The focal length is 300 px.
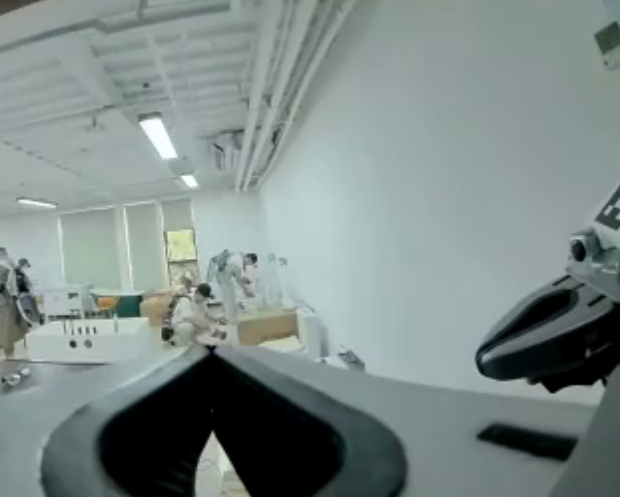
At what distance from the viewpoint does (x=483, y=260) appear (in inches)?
44.94

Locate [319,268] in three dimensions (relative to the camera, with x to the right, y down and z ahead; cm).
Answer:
(10.2, 20.0, 314.7)

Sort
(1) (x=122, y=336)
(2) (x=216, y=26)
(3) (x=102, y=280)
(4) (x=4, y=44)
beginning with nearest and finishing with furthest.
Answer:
(4) (x=4, y=44) < (2) (x=216, y=26) < (1) (x=122, y=336) < (3) (x=102, y=280)

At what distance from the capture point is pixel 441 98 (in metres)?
1.141

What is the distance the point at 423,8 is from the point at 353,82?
2.585 feet

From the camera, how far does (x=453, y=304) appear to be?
1345 mm

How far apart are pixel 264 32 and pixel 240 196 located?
3797 mm

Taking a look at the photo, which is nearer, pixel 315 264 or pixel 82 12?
pixel 82 12

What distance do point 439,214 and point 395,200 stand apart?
1.177 feet

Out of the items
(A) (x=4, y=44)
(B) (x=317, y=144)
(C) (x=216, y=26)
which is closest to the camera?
(A) (x=4, y=44)

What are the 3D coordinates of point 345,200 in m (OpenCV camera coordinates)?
(0.273, -0.351, 2.309)

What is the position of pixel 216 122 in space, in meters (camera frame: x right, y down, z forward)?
(-1.065, -1.512, 3.291)

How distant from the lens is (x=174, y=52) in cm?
174.5

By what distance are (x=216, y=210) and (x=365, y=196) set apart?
3.493m

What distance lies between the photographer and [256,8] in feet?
4.970

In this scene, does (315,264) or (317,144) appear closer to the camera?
(317,144)

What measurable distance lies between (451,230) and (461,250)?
0.307 feet

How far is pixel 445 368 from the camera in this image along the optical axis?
1423 millimetres

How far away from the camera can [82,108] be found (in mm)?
2082

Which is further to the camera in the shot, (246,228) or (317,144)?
(246,228)

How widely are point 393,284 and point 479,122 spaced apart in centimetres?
105.0

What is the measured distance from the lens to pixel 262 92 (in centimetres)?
203.0

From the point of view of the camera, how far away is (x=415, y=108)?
51.46 inches
